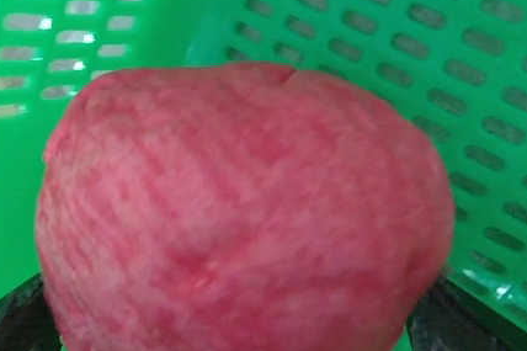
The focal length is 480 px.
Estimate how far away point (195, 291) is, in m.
0.07
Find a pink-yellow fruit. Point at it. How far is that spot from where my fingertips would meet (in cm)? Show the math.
Where the fingertips would meet: pixel (235, 296), depth ≈ 9.5 cm
Pink-yellow fruit: pixel (246, 218), depth ≈ 7.2 cm
Forward = object depth − fingertip depth = 7.2 − 9.5 = -2.3 cm
Right of the fingertips ≈ 0.1 cm
Down from the fingertips ≈ -2.0 cm
Straight-line distance = √(forward² + right² + down²) = √((-2.3)² + 0.1² + (-2.0)²) = 3.0 cm
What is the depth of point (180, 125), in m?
0.08
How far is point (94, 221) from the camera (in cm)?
7.6
